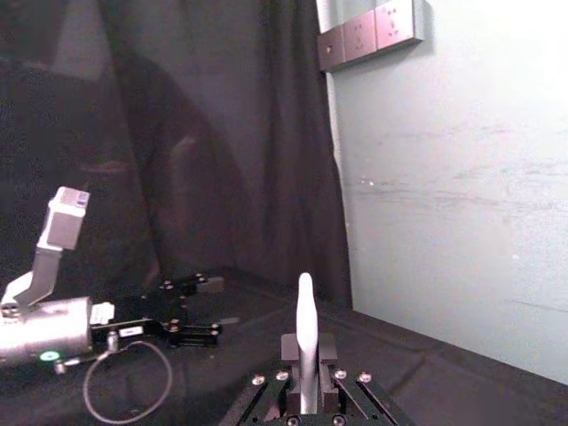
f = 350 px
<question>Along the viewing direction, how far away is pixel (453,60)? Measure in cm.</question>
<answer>About 68.3 centimetres</answer>
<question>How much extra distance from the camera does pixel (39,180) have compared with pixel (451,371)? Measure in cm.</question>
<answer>About 28.6 centimetres</answer>
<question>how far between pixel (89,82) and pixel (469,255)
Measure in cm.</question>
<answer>About 87.2 centimetres</answer>
